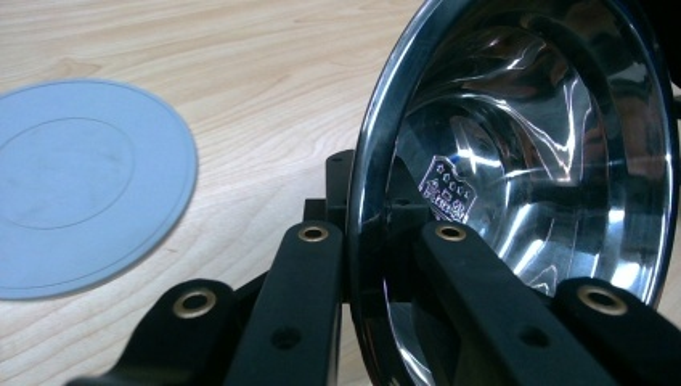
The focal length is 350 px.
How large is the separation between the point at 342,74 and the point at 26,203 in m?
0.247

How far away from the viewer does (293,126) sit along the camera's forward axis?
0.278m

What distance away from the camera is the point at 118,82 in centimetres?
26.5

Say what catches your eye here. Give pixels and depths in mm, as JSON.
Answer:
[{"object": "mat", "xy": [73, 185], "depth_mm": 221}]

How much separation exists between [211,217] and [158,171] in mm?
50

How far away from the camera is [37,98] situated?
24.5cm

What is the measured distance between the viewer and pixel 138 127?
24.9cm

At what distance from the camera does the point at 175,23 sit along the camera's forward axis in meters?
0.310

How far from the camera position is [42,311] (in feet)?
0.618

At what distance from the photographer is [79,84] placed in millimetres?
258

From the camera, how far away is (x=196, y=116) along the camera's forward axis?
10.47 inches

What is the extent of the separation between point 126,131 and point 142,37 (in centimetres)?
10.2

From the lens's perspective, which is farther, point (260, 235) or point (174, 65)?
point (174, 65)

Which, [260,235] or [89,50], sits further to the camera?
[89,50]

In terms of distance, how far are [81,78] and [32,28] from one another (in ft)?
0.220

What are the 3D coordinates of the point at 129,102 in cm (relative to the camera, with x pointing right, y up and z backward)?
(-15.8, 6.8, -25.9)

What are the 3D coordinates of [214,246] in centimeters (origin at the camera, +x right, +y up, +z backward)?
(-8.0, -3.4, -22.2)
